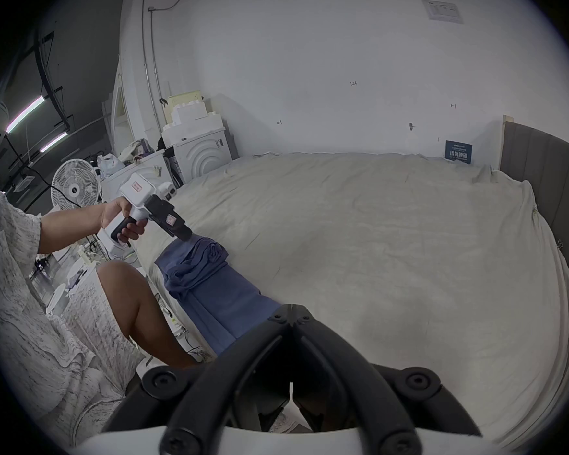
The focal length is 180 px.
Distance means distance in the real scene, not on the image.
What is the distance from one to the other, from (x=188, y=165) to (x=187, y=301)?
1.379 m

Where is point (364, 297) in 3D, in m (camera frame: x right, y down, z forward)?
(0.133, 0.119, 0.277)

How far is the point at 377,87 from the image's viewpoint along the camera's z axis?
780 millimetres

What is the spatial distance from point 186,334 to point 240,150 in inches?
66.06

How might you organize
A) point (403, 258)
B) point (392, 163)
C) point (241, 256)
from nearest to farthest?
1. point (403, 258)
2. point (241, 256)
3. point (392, 163)

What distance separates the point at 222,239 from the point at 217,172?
3.047 feet

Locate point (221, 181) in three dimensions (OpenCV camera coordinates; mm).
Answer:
(-374, -267, 1025)

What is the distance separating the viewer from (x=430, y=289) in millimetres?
241

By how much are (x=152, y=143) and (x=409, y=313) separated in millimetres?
2597

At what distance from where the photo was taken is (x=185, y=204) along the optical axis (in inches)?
33.73

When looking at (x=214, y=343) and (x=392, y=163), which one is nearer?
(x=214, y=343)

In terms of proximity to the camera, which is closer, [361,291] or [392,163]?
[361,291]

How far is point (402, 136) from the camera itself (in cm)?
86.1

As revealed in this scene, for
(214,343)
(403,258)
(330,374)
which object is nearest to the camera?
(330,374)

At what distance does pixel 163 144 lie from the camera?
4.397ft

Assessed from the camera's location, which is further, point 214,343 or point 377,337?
point 214,343

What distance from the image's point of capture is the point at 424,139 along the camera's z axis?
785mm

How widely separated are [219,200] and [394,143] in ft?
3.437

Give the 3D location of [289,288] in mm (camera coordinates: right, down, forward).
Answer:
(8, 114, 331)

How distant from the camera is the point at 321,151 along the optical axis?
49.68 inches

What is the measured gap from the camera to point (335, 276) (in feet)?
1.078

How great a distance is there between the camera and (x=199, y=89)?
159.9 cm

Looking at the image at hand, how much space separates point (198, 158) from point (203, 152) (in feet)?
0.241
